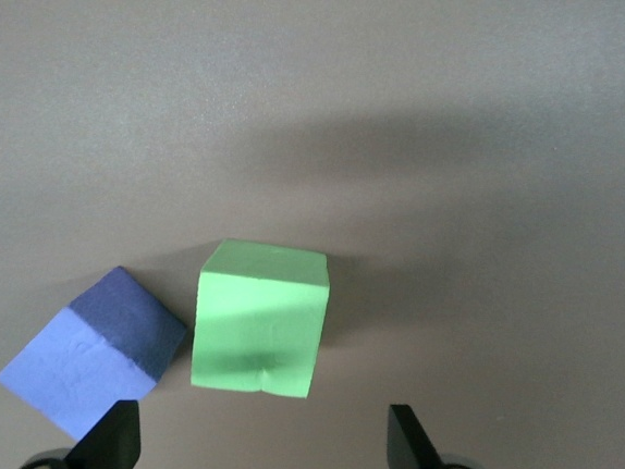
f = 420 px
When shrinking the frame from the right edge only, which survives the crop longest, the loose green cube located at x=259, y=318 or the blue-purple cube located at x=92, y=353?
the blue-purple cube
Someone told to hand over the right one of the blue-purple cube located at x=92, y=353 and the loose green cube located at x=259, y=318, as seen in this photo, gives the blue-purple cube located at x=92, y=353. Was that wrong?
yes
